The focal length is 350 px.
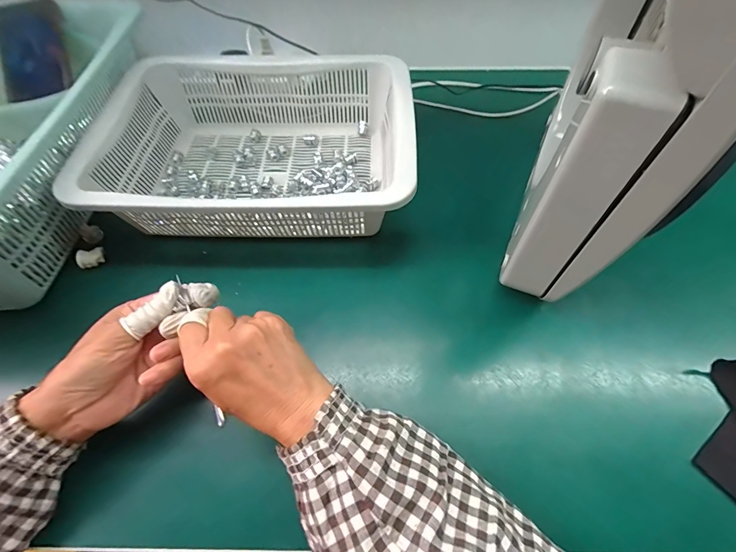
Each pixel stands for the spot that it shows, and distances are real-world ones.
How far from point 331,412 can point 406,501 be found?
0.222 feet

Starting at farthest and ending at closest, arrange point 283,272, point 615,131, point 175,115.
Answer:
point 175,115 > point 283,272 > point 615,131

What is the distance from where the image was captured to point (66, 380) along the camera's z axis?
23.3 centimetres

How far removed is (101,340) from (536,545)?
0.317 metres

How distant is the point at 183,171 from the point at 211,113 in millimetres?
94

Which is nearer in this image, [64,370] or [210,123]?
[64,370]

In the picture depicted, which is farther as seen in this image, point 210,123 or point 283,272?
point 210,123

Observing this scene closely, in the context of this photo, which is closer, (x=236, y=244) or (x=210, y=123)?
(x=236, y=244)

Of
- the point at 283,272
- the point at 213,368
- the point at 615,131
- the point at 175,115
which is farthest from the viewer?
the point at 175,115

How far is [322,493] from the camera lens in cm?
21.4

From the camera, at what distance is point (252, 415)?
23.0 centimetres

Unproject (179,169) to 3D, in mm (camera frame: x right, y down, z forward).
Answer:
(-240, -135, 443)

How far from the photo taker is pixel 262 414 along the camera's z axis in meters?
0.229

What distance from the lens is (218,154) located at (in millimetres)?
457

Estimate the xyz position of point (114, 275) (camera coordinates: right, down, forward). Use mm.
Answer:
(-285, -1, 392)

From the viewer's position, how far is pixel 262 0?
64.7 cm

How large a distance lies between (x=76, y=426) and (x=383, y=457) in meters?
0.215

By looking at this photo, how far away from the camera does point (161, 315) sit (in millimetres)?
258

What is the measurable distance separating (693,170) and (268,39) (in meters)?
0.523

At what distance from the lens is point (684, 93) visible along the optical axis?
0.529 feet

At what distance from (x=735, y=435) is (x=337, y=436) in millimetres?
322

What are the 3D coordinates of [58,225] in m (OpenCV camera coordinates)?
(-0.312, -0.051, 0.351)

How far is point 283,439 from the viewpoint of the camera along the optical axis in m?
0.231
